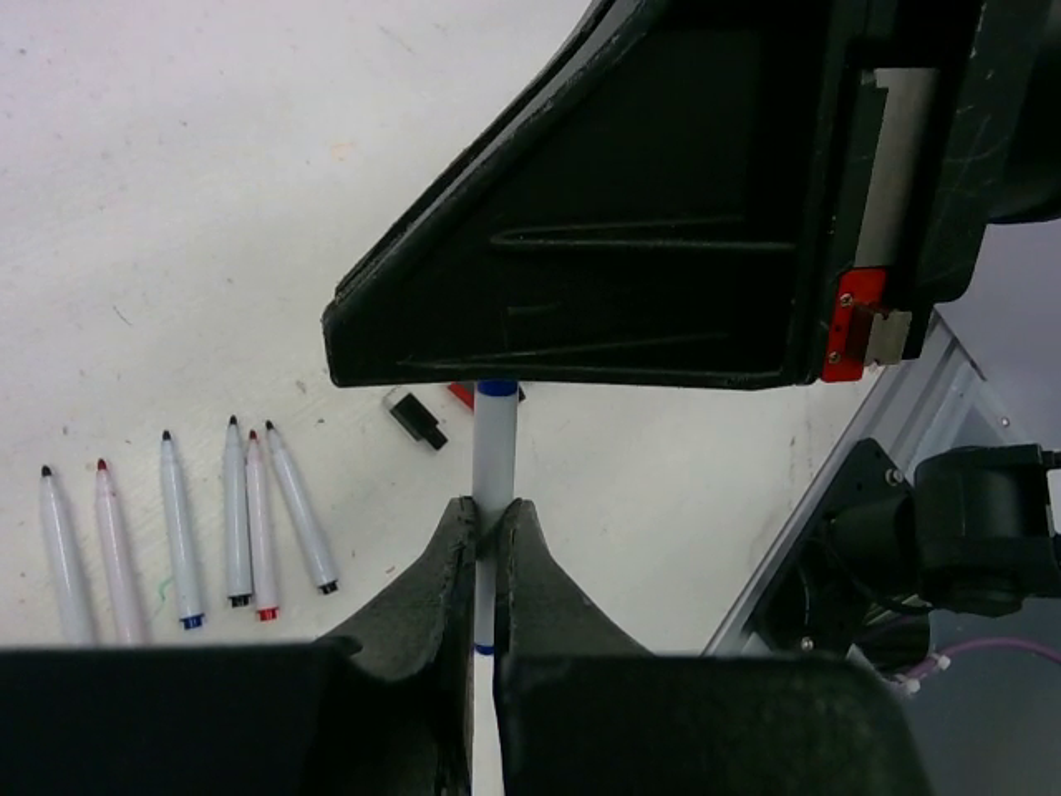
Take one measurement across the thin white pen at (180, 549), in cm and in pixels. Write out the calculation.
True size ~ 8.6 cm
Edge pixels: (163, 433), (192, 627)
Size in the image = sqrt((192 - 163)**2 + (627 - 433)**2) = 196 px
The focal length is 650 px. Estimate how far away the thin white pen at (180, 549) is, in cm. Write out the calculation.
Depth = focal length * true size / size in the image = 650 * 8.6 / 196 = 28.5 cm
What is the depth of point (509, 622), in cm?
7.9
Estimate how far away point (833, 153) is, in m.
0.09
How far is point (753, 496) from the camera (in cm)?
44.8
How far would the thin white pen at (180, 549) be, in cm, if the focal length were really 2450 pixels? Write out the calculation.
Depth = focal length * true size / size in the image = 2450 * 8.6 / 196 = 107.5 cm
